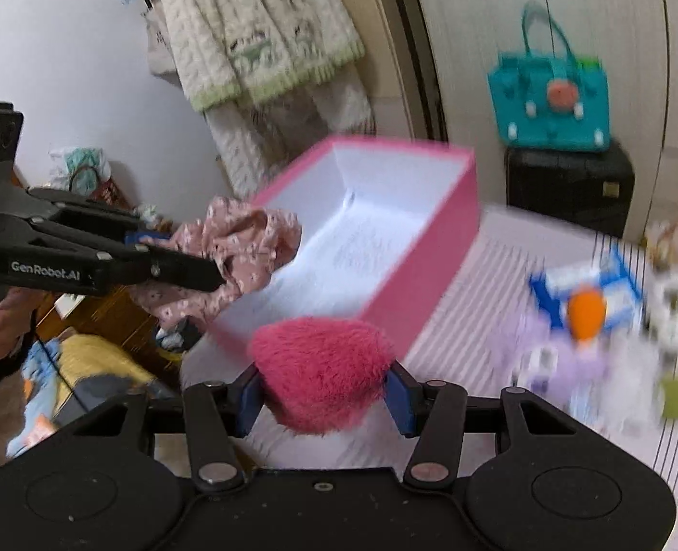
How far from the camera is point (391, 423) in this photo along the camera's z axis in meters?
0.277

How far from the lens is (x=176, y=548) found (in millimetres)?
38

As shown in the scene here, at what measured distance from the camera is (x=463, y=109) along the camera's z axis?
92.1 centimetres

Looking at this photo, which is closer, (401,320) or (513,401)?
(513,401)

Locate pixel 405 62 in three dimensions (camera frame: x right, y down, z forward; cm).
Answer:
(23.0, -71.2, 103.7)

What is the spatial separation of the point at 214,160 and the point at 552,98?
4.290 ft

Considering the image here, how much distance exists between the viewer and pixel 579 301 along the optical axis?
257mm

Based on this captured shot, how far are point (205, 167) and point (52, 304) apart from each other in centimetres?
86.4

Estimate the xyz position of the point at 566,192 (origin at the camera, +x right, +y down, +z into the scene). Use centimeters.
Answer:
(54.7, -20.2, 72.2)

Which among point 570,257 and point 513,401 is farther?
point 570,257

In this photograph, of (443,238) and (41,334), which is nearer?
(443,238)

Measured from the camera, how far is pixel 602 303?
24.7cm

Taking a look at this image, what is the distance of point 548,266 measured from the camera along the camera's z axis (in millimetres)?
345

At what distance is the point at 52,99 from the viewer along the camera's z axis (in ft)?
2.735

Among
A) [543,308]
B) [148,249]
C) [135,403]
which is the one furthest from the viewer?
[543,308]

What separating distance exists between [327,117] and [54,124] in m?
0.986

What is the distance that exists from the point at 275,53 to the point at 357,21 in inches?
13.97

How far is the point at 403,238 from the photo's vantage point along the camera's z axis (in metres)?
0.432

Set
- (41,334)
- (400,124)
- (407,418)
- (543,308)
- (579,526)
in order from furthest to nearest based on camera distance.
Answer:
(400,124) → (41,334) → (543,308) → (407,418) → (579,526)

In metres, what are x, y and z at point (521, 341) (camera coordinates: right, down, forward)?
(0.150, 0.052, 0.263)

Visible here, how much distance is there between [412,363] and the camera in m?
0.313

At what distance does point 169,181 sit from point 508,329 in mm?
1395
